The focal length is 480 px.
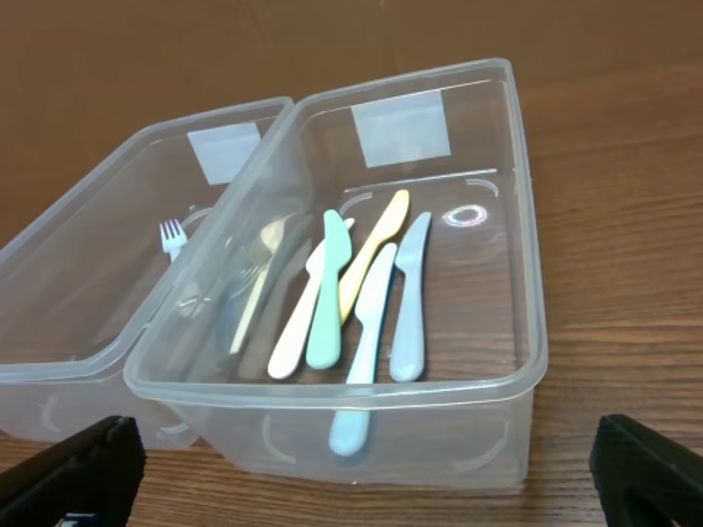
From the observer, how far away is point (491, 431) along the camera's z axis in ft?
0.600

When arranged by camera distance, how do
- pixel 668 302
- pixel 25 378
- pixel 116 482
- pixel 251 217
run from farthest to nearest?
1. pixel 251 217
2. pixel 668 302
3. pixel 25 378
4. pixel 116 482

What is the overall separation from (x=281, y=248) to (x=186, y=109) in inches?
14.57

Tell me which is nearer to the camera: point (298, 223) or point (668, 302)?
point (668, 302)

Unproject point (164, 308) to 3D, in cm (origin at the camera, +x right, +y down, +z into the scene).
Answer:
(-9.8, 2.3, 25.2)

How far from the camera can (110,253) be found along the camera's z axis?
45.1 cm

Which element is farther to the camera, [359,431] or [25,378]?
[25,378]

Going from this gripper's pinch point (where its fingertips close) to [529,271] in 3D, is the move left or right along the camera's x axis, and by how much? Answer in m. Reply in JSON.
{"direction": "right", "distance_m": 0.072}

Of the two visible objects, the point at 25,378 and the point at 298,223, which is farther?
the point at 298,223

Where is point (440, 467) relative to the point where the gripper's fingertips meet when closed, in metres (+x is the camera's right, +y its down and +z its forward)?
(0.039, 0.060, 0.123)

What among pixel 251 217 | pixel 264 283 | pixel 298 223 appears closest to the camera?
pixel 251 217

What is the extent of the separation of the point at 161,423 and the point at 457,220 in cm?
26.4

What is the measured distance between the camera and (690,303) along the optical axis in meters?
0.274

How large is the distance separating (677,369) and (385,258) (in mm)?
200

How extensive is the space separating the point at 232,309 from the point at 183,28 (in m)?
0.430

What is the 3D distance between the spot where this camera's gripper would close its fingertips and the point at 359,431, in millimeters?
108

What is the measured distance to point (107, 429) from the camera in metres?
0.086

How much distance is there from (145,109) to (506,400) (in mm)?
679

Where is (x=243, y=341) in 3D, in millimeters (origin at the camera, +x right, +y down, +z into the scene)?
(-79, 57, 350)

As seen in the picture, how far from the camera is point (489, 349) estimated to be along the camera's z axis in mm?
287

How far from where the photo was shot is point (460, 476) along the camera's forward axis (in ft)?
0.731

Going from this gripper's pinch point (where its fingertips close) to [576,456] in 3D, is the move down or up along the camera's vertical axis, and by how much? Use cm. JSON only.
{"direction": "down", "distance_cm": 5.9}

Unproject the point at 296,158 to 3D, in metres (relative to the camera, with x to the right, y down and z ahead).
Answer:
(-0.048, -0.092, 0.416)

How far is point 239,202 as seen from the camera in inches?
12.69

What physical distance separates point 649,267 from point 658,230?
40 millimetres

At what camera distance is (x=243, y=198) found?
32.7 cm

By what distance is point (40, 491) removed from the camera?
68 mm
